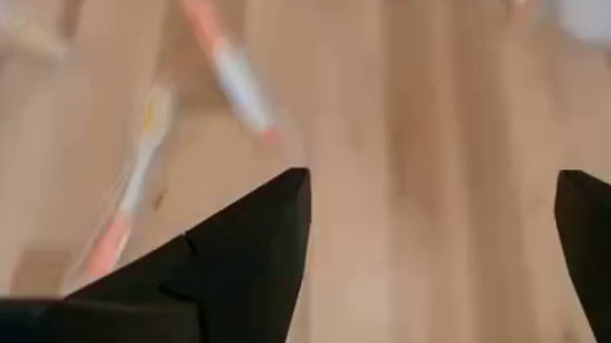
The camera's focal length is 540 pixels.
Question: how much do we shift the wrist sideways to center the fingers on the orange toothbrush located at 210,47
Reply in plain English.
Answer: That's 11.0 centimetres to the left.

